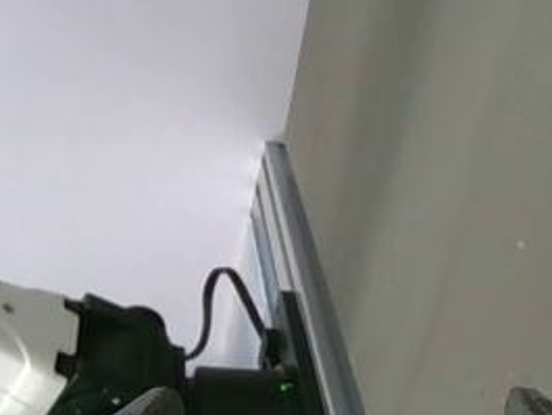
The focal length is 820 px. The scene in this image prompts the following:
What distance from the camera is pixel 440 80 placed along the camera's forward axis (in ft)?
1.092

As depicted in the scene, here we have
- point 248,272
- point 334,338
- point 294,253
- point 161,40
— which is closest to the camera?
point 334,338

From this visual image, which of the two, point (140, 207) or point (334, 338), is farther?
point (140, 207)

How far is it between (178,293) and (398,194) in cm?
47.4

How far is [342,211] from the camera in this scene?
0.462 meters

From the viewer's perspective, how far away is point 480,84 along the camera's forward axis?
0.292 meters

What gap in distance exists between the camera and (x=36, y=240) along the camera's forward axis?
0.766 metres

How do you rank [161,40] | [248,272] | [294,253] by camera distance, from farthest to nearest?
1. [248,272]
2. [161,40]
3. [294,253]

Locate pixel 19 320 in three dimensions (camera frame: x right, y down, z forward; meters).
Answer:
(-0.130, 0.058, 0.429)

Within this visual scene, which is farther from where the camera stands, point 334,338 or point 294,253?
point 294,253

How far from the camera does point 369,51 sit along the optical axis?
1.448ft

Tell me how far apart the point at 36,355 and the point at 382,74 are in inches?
8.80

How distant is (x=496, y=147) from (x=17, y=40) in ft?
1.651

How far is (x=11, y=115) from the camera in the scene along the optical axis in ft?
2.327

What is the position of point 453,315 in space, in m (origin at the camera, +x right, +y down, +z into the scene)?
(0.065, 0.040, 0.293)

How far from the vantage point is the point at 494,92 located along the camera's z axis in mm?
278

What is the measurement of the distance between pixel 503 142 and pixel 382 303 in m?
0.129

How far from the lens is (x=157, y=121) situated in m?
0.724

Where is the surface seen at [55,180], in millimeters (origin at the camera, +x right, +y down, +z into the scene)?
(-190, -22, 740)

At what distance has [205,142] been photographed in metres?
0.736

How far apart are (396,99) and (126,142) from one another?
0.389m

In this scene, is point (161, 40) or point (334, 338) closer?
point (334, 338)

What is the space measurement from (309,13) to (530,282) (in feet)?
1.339
